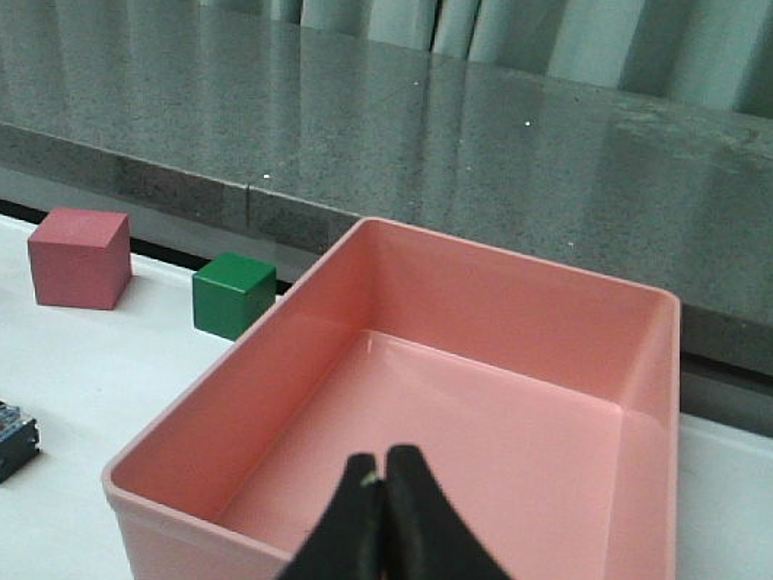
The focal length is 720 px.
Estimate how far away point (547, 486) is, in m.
0.466
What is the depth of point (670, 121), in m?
0.952
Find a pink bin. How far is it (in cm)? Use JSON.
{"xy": [524, 369], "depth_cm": 56.2}
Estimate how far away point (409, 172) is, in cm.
67.4
